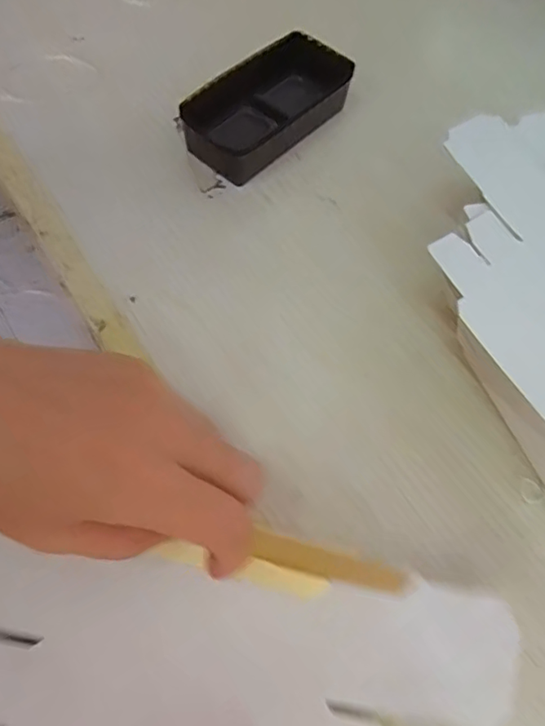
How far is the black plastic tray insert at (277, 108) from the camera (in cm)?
36.3
